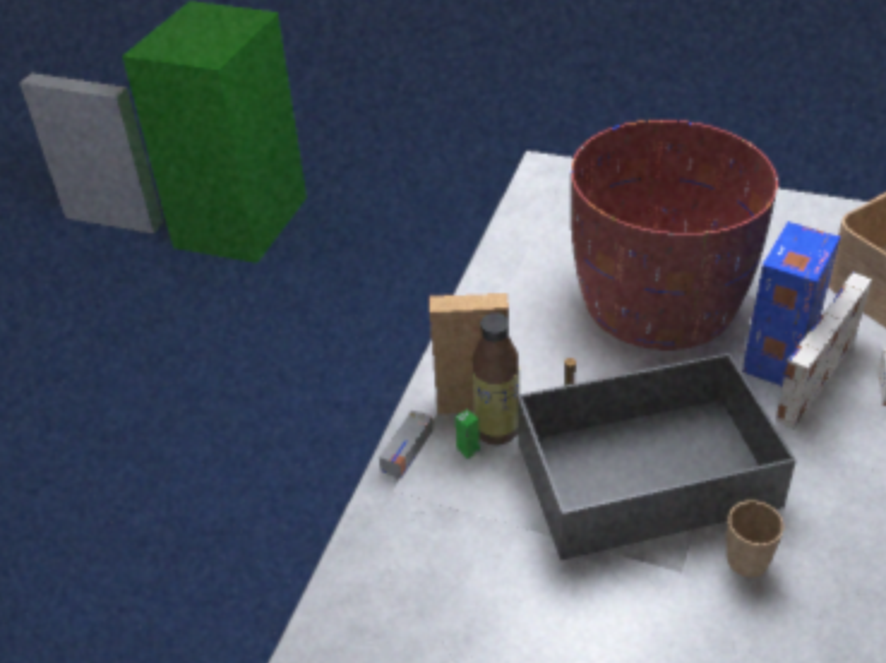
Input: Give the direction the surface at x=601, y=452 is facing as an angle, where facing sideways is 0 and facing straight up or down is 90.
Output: 90°
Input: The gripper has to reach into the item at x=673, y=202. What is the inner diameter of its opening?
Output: 239 mm
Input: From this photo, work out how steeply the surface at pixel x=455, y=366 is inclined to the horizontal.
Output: 90°
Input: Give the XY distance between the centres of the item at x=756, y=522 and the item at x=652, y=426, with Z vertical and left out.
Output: 144 mm
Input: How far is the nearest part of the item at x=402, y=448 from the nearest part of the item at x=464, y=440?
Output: 37 mm
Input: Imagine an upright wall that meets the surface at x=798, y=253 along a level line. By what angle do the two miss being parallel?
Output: 90°
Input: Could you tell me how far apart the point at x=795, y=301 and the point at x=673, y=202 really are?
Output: 292 mm
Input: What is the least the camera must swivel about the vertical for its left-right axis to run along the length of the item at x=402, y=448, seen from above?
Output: 64°
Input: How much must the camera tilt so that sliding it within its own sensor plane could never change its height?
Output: 48°
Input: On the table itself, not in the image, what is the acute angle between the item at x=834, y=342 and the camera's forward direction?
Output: 41°
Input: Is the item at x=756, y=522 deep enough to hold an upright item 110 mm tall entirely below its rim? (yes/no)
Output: no
